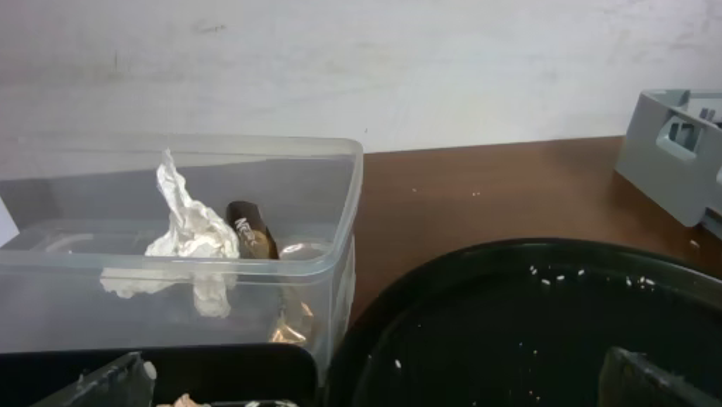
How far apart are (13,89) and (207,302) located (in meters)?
0.447

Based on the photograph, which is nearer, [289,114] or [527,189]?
[527,189]

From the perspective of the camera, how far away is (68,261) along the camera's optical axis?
0.251 meters

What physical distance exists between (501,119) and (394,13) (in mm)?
215

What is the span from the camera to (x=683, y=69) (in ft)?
2.184

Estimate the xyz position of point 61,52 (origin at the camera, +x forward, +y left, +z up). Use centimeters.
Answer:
(52.2, 33.3, 16.8)

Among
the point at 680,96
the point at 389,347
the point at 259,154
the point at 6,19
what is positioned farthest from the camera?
the point at 680,96

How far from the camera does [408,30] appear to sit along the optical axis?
0.574m

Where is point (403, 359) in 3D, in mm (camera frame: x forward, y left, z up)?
(312, -29, -108)

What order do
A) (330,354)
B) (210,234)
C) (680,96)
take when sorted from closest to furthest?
(330,354)
(210,234)
(680,96)

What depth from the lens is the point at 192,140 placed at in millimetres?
406

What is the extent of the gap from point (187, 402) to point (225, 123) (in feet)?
1.278

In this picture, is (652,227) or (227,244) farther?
(652,227)

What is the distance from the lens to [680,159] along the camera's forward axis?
0.464 m

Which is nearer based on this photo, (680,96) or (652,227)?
(652,227)

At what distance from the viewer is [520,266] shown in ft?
1.296

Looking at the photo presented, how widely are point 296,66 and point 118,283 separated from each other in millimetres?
383

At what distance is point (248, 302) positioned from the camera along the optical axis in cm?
26.2

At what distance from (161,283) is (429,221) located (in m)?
0.291

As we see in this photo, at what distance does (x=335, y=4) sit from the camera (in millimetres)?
546

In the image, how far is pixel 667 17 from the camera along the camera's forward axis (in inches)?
24.57

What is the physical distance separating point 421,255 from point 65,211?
0.345 meters

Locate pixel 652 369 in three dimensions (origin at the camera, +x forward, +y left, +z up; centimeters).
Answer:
(7.7, -5.2, -2.9)
